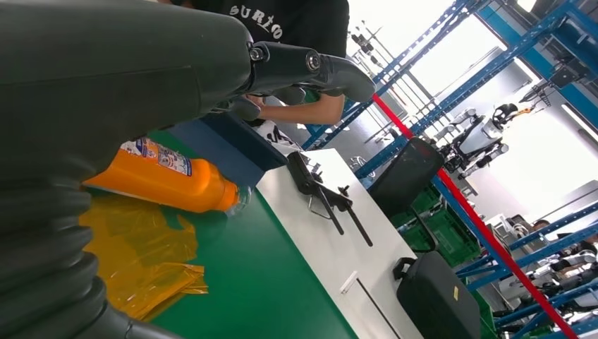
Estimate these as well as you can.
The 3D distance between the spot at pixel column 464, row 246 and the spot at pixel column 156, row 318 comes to 224 centimeters.
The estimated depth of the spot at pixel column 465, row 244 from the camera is 211 centimeters.
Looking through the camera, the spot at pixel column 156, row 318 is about 33 centimeters away.
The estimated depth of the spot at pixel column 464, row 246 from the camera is 211 centimeters.
